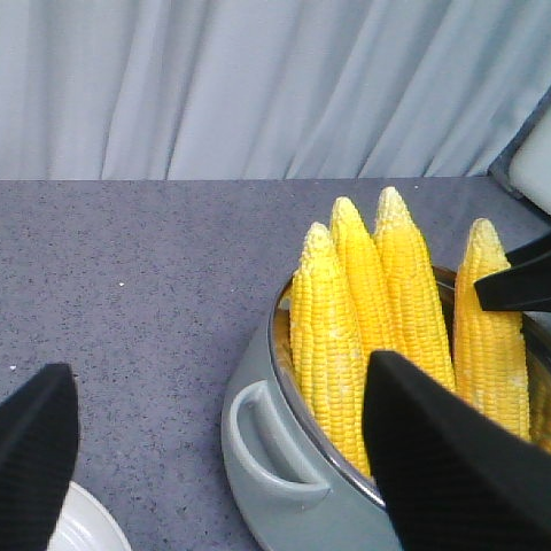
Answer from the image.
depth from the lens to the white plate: 35.6 cm
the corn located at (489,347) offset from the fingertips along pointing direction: 25.0 cm
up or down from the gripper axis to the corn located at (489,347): Down
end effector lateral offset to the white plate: Left: 7.8 cm
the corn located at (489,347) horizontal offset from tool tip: Right: 20.0 cm
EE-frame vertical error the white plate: Down: 21.9 cm
